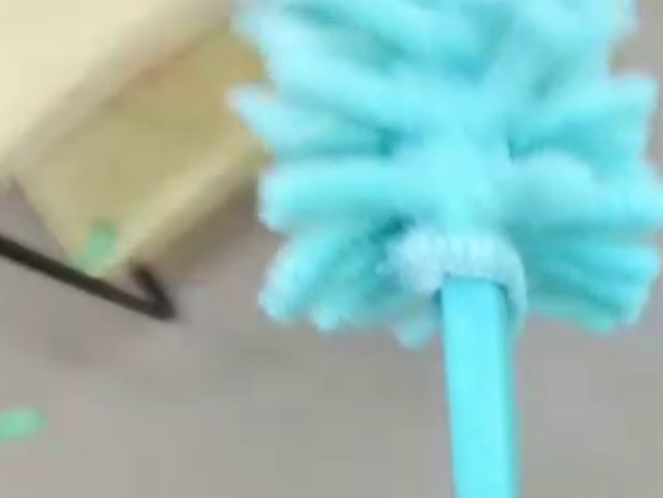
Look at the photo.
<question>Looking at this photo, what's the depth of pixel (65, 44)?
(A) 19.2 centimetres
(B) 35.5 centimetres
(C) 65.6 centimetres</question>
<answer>B</answer>
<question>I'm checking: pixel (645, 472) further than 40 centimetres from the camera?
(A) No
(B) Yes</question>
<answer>B</answer>
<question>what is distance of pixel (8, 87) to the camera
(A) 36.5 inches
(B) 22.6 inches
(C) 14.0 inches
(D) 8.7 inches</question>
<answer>C</answer>
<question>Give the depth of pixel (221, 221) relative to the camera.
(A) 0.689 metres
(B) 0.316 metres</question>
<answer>A</answer>
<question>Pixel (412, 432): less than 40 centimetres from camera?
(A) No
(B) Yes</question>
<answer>A</answer>
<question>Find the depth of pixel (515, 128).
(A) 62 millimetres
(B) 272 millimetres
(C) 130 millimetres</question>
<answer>C</answer>
